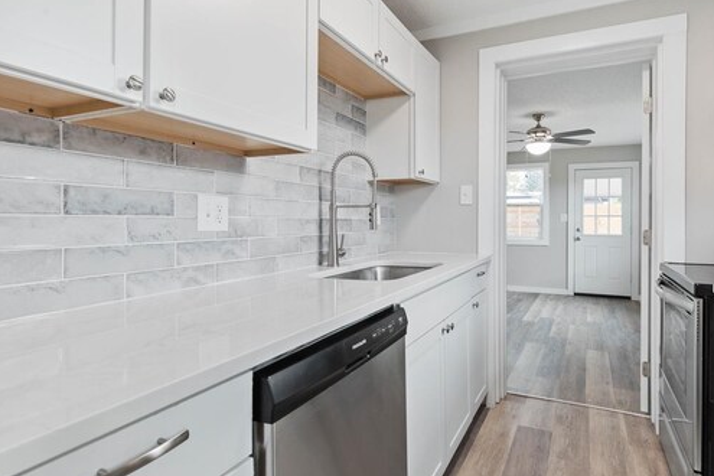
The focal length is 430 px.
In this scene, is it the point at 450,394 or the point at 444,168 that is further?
the point at 444,168

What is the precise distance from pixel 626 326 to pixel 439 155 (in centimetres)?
309

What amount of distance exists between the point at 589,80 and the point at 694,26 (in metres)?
1.41

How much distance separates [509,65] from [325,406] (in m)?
2.32

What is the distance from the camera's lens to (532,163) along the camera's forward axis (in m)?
6.23

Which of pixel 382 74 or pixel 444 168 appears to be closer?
pixel 382 74

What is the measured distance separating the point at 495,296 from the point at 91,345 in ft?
7.34

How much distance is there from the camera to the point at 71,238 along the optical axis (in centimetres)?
111

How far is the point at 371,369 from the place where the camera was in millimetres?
1110

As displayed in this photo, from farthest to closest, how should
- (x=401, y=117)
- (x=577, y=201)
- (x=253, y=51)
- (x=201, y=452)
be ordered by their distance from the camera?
1. (x=577, y=201)
2. (x=401, y=117)
3. (x=253, y=51)
4. (x=201, y=452)

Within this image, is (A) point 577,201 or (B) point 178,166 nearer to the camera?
(B) point 178,166

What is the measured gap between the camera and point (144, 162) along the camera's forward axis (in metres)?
1.28

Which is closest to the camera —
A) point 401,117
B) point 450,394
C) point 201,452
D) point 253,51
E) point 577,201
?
point 201,452

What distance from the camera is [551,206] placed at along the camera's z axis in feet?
20.5

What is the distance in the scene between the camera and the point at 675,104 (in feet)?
6.72

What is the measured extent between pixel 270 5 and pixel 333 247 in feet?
3.34

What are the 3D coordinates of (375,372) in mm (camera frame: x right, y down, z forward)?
(53, 347, 1135)

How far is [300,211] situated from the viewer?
1.92m

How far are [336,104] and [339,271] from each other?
89 cm

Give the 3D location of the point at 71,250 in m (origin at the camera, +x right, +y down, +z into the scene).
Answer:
(-0.69, 0.03, 1.11)

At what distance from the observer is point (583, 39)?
88.2 inches

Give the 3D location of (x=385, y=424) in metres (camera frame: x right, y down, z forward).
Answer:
(0.08, 0.51, 1.20)

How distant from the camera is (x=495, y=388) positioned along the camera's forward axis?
2.57 m
